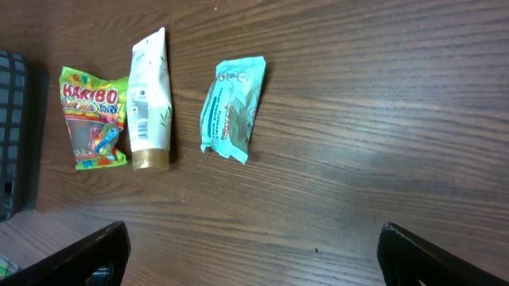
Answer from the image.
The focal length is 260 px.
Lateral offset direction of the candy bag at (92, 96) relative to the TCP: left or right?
left
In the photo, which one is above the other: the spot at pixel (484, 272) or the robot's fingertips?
the robot's fingertips
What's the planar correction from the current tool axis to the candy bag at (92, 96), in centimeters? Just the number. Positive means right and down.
-26.7, 3.7
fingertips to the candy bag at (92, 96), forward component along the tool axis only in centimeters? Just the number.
34.4
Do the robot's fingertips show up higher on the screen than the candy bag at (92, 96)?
no
